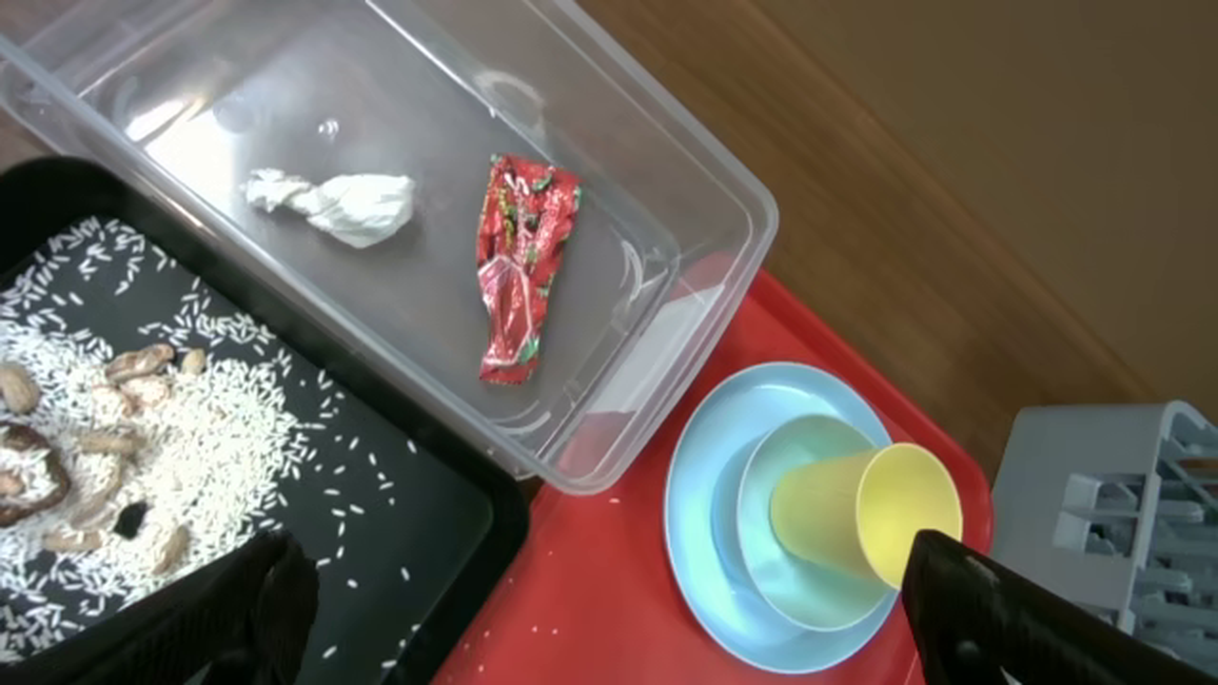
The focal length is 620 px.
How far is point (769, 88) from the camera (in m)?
0.48
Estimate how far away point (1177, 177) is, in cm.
47.7
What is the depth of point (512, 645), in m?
0.32
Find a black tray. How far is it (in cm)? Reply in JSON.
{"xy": [450, 531], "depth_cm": 31.9}
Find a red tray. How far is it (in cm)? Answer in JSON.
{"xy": [585, 621], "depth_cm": 33.6}
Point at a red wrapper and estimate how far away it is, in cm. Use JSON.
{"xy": [530, 206], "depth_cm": 36.2}
